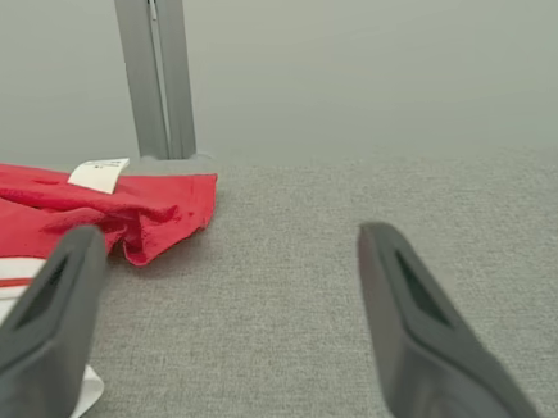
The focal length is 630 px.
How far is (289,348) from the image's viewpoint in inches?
11.42

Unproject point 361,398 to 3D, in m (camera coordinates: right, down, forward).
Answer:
(0.033, 0.078, 0.266)

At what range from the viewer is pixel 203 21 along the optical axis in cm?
72.2

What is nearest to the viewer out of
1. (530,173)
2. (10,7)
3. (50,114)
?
(530,173)

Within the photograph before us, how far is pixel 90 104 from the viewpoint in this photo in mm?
770

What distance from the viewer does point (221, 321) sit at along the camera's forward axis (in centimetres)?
30.5

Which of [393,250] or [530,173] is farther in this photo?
[530,173]

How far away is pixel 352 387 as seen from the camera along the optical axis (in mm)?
271

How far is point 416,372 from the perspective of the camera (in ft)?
0.28

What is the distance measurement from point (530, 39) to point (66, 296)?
0.74 metres

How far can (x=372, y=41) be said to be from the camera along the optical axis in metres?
0.73

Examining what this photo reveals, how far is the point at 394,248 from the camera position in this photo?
10.2 centimetres

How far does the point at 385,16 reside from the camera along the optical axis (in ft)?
2.36

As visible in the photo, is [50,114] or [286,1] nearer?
[286,1]

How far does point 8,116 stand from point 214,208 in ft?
1.63

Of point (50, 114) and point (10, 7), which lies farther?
point (50, 114)

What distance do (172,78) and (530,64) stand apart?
412 mm

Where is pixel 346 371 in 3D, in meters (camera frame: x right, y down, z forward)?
(0.029, 0.070, 0.278)

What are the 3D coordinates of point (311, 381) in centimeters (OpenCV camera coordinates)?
(1.3, 7.3, 27.3)

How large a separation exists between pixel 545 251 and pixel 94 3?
1.850 ft

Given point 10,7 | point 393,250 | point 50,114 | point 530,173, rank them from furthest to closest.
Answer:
1. point 50,114
2. point 10,7
3. point 530,173
4. point 393,250

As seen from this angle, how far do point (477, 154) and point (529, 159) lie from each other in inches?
1.35

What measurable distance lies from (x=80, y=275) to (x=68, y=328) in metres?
0.01
